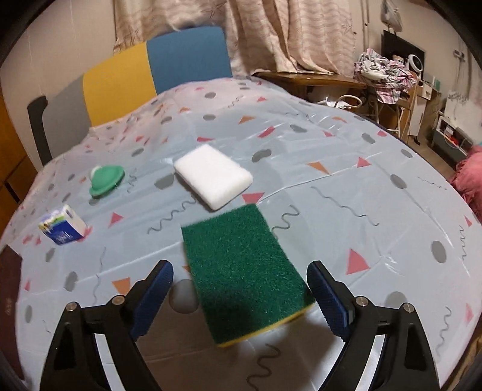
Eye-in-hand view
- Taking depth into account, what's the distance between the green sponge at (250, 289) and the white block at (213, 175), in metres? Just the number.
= 0.136
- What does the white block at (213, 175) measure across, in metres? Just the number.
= 0.057
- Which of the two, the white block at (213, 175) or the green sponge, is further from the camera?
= white block
